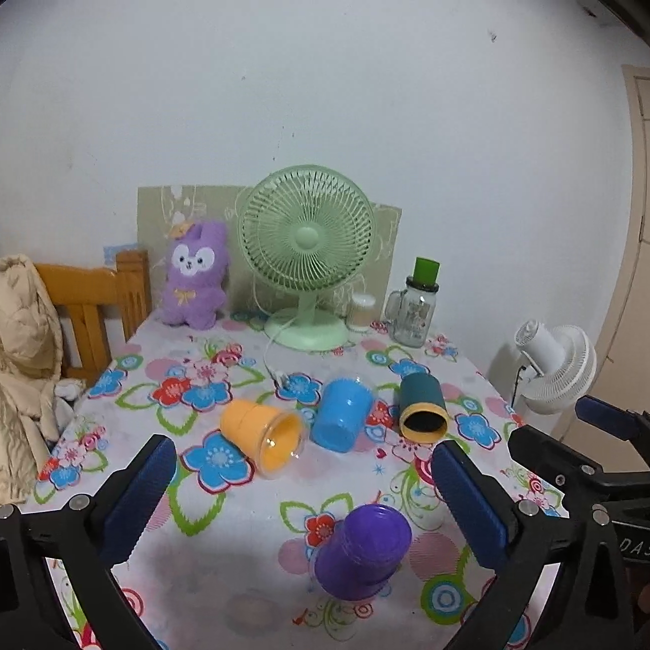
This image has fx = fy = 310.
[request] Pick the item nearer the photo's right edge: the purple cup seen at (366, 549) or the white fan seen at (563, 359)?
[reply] The white fan
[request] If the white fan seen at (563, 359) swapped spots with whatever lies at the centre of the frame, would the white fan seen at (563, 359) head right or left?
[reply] Left
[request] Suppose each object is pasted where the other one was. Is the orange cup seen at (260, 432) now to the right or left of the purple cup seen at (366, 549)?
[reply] Right
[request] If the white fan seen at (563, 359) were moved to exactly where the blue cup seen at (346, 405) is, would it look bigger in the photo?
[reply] Yes
